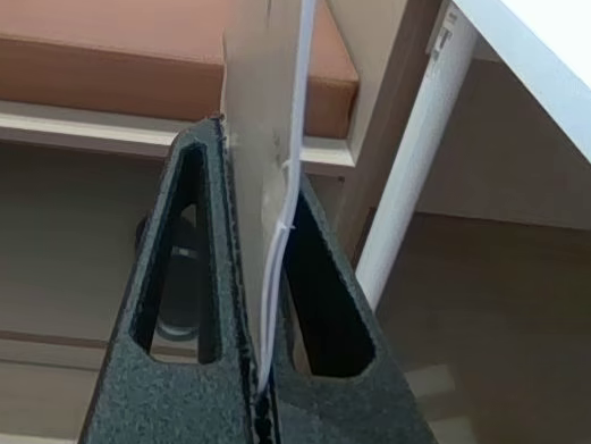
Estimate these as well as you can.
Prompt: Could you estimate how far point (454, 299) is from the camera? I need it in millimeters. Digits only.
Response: 1471

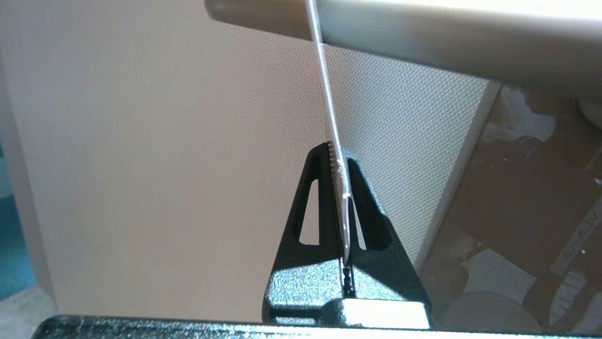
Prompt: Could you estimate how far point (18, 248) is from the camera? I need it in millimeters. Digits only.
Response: 1206

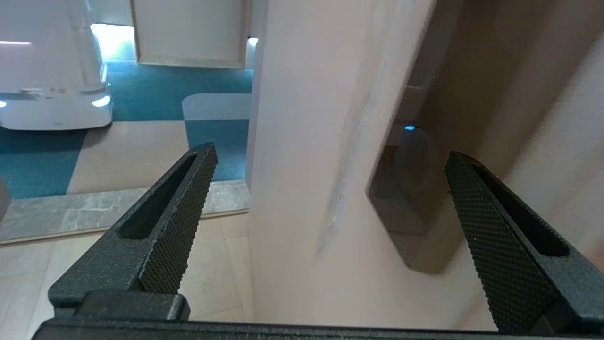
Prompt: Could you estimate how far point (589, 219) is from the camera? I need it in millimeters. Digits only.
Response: 112

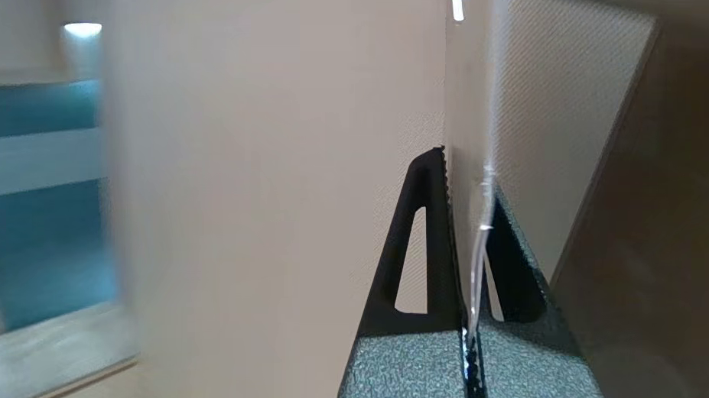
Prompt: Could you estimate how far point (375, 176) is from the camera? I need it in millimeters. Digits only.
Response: 236

